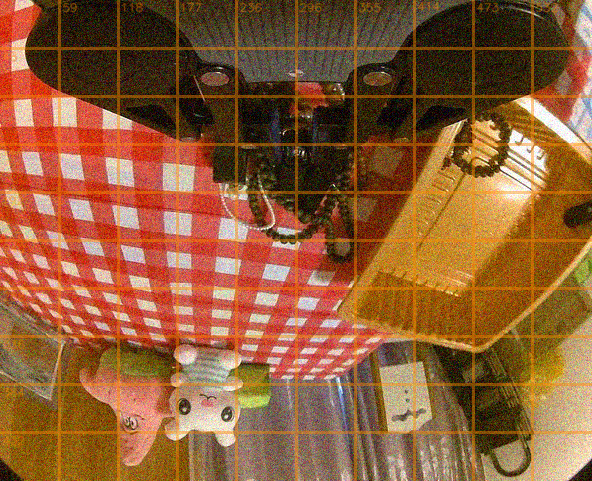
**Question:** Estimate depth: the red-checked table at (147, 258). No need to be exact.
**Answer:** That's 0.27 m.

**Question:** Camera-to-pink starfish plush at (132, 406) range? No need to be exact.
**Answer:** 0.33 m from the camera.

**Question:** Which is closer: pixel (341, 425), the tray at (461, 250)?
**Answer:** The tray at (461, 250) is in front.

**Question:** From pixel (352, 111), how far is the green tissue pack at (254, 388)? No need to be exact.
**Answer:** It comes to 0.51 m.

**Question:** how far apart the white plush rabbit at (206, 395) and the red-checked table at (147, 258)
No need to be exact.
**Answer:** Straight line: 0.25 m.

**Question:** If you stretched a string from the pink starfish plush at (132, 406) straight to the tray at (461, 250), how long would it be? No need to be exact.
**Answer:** About 0.55 m, straight-line.

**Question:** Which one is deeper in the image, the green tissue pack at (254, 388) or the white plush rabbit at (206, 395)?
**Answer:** The green tissue pack, by depth.

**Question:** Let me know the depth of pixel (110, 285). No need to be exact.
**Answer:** It's about 0.30 m away.

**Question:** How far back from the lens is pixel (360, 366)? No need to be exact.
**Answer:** Estimated at 1.47 m.

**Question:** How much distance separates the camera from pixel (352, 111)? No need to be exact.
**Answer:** About 0.07 m.

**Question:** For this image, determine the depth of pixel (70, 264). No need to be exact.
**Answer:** 0.26 m.

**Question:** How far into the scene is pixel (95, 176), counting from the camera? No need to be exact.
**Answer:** 0.19 m, roughly.

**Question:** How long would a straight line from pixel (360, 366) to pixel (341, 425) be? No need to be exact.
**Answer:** Looks like 0.39 m.

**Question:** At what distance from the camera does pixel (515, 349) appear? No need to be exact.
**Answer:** It's roughly 1.20 m from the lens.

